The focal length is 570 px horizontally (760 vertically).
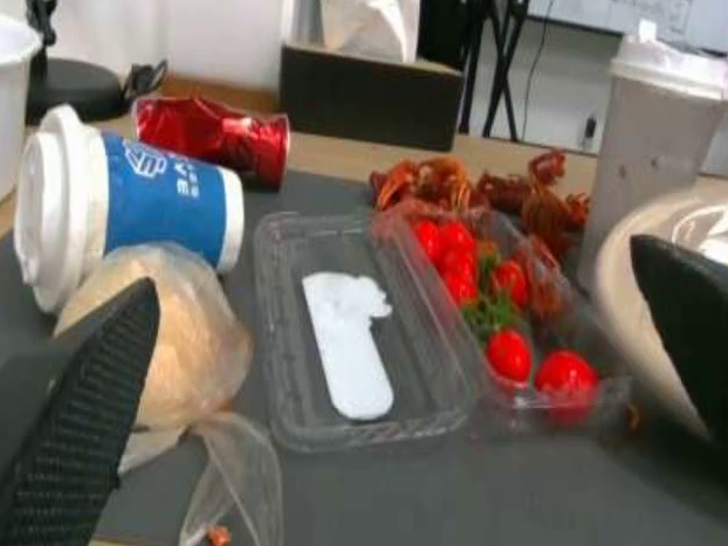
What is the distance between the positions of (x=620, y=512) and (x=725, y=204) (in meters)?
0.196

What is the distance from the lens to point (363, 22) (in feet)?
2.274

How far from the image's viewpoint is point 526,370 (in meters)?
0.335

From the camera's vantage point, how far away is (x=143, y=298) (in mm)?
112

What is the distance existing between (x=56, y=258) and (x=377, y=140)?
18.72 inches

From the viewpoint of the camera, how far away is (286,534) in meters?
0.243

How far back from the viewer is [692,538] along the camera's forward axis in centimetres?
28.2

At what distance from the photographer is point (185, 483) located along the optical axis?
256 mm

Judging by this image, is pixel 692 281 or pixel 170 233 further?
pixel 170 233

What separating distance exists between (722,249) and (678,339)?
325 mm

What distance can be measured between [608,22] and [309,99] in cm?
222.7

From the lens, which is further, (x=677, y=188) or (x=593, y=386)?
(x=677, y=188)

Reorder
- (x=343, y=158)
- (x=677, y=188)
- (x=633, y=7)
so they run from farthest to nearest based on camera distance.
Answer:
(x=633, y=7) → (x=343, y=158) → (x=677, y=188)

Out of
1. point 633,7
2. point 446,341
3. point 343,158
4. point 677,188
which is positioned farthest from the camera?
point 633,7

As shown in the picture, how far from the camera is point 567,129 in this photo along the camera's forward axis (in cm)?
285.7

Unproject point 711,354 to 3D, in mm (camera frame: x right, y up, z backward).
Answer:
(58, -10, -99)

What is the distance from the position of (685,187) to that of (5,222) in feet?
1.653

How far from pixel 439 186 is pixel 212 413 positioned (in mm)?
320

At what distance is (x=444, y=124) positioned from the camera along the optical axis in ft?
2.378

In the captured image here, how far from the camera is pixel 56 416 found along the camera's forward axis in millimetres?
80

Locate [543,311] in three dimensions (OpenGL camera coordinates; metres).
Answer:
(0.125, -0.020, -0.408)

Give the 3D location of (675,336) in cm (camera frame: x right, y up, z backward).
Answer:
(5.8, -0.9, -10.9)
